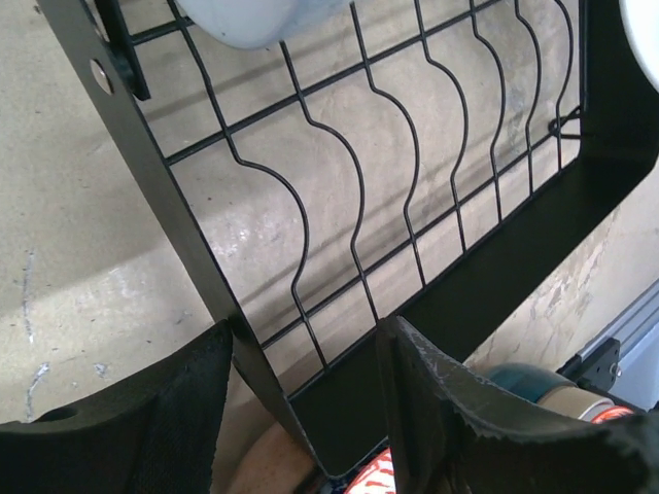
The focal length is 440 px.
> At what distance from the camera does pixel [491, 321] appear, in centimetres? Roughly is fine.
23
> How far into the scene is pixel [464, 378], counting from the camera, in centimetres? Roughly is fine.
9
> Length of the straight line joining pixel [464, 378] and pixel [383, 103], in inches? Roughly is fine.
7
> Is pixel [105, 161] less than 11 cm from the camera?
nope
